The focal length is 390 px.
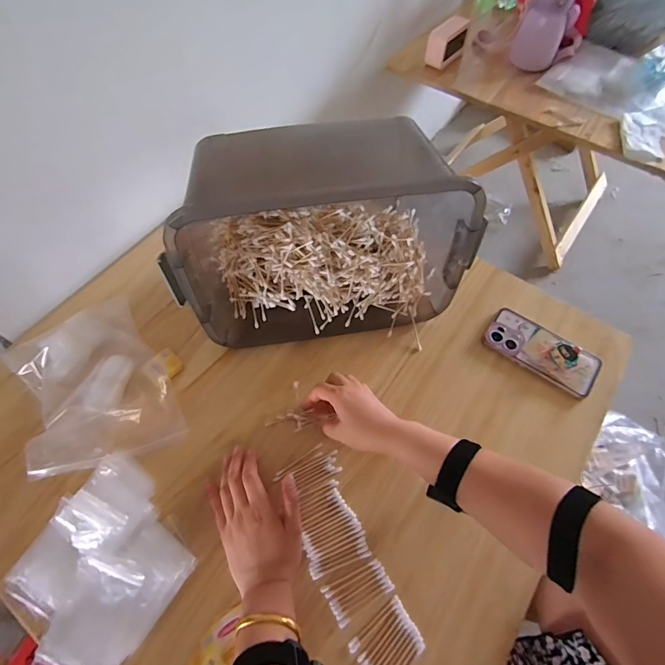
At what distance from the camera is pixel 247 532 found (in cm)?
44.5

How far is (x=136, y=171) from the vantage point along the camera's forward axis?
788 millimetres

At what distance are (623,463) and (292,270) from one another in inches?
40.02

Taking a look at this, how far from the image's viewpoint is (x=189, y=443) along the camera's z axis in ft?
1.71

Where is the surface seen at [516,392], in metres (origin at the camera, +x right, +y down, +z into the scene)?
(0.263, 0.086, 0.559)

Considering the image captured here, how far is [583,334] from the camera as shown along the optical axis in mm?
613

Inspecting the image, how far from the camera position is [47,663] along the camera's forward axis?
1.324ft

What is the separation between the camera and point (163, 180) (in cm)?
82.8

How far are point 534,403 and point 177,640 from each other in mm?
530

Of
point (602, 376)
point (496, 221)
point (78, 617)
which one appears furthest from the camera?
point (496, 221)

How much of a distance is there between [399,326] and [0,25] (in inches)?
29.09

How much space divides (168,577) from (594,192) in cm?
186.2

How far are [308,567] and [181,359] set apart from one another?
333mm

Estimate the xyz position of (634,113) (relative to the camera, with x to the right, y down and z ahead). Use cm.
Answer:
(74.1, -53.7, 96.1)

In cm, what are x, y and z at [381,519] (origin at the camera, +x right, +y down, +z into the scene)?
(6.1, 23.1, 48.3)

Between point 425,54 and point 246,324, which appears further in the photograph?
point 425,54

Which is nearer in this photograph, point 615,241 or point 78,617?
point 78,617

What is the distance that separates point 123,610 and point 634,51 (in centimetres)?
167.4

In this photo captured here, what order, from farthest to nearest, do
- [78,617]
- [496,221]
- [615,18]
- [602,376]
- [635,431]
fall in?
[496,221]
[615,18]
[635,431]
[602,376]
[78,617]

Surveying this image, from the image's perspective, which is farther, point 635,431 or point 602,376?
point 635,431

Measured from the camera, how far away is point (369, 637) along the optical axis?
43.0 centimetres

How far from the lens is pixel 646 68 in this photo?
40.00 inches

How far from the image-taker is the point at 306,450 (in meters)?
0.53
